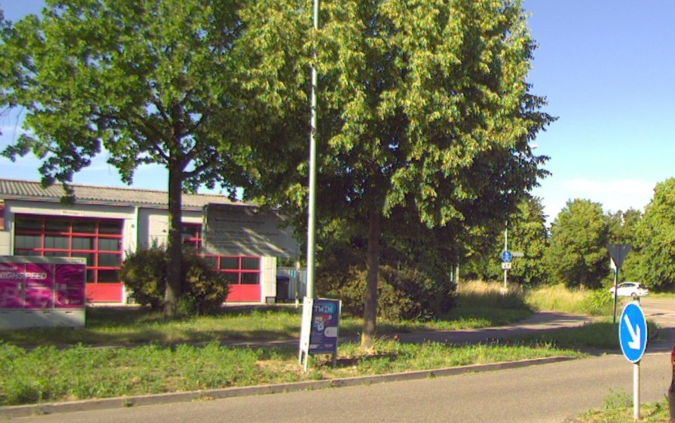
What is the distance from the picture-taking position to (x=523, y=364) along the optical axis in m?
12.9

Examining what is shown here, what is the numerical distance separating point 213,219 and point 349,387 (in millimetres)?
13573

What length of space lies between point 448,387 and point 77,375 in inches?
205

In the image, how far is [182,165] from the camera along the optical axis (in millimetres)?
20363

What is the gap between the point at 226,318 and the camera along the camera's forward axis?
757 inches

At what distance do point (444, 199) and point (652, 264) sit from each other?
61161 millimetres

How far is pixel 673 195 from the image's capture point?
6522 centimetres

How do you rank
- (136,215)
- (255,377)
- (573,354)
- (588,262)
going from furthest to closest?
(588,262), (136,215), (573,354), (255,377)

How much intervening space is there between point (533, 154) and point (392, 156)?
285 cm

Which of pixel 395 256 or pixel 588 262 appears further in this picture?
pixel 588 262

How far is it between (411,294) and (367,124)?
1055 centimetres

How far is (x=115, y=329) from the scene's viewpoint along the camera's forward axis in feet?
56.2

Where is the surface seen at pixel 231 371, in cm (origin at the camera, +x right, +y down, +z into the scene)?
(-159, 237, 1089)

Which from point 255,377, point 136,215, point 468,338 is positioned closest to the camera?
point 255,377

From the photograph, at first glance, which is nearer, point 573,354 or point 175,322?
point 573,354

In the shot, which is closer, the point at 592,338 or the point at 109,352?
the point at 109,352

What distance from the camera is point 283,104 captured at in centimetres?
1230

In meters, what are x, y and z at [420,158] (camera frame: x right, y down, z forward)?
(1.51, -0.91, 12.38)

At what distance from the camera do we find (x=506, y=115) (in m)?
12.5

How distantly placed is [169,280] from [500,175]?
10.6 m

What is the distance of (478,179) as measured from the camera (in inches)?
517

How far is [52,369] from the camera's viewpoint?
1058 centimetres

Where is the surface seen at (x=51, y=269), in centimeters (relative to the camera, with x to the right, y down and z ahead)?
(-669, 136, 1760)
